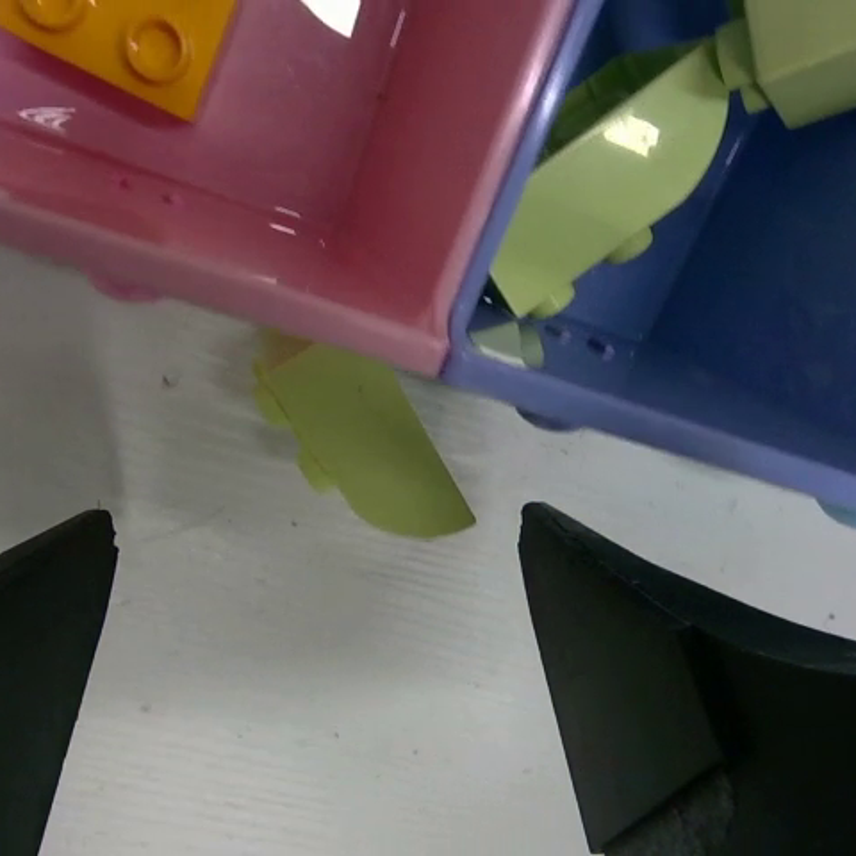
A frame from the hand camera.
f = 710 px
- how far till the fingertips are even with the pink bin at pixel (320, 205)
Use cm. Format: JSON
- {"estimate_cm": 4.0}
